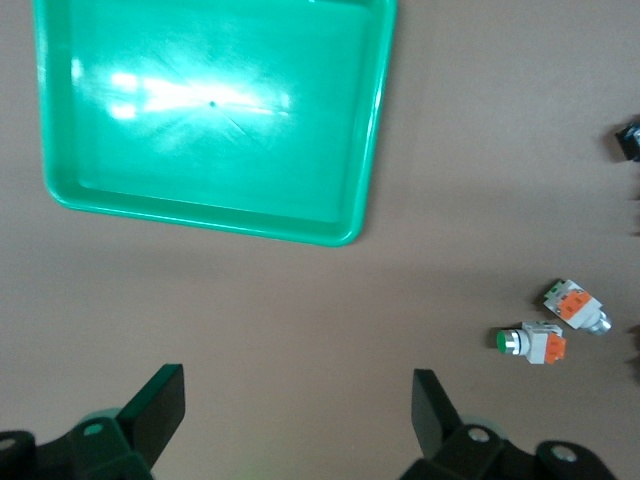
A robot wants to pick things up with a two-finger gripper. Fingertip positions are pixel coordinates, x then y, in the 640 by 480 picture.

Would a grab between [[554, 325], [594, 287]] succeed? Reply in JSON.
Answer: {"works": true}

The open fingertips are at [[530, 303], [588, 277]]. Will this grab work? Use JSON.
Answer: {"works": true}

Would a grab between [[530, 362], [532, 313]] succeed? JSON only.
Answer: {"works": true}

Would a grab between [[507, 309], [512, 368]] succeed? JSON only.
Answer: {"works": true}

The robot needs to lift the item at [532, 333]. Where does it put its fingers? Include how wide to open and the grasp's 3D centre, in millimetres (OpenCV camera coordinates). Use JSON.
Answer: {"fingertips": [[524, 361], [528, 315]], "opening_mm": 57, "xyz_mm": [229, 106, 434]}

